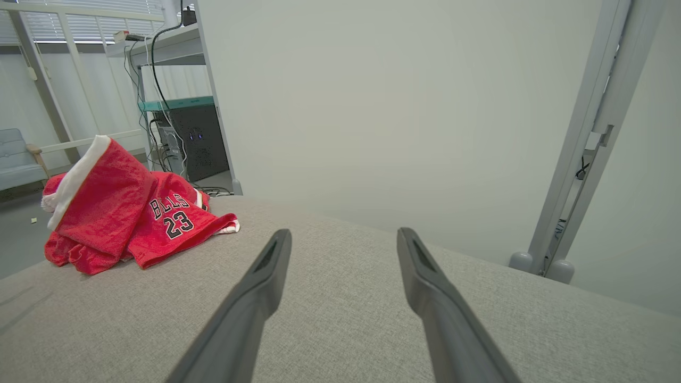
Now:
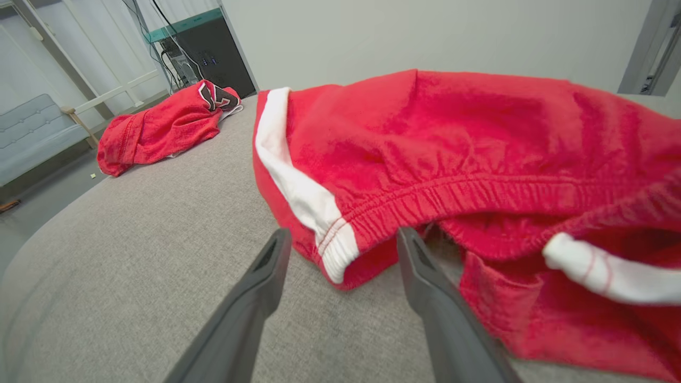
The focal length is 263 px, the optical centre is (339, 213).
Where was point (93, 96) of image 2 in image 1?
[67, 139]
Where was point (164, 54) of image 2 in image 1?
[153, 122]
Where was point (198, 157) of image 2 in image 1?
[148, 268]
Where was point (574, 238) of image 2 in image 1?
out of view
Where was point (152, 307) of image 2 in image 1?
out of view
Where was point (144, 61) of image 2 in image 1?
[132, 120]
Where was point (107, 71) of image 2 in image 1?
[90, 120]
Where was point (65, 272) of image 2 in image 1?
out of view
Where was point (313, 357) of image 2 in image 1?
out of view
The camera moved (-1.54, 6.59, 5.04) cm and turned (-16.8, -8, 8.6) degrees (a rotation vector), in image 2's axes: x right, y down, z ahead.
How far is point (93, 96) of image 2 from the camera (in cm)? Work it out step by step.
In image 1: (67, 139)
Lens distortion: too large to triangulate
Estimated depth ~ 198.6 cm
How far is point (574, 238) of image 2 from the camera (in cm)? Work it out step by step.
In image 1: out of view, so can't triangulate
Estimated depth ~ 9.1 cm
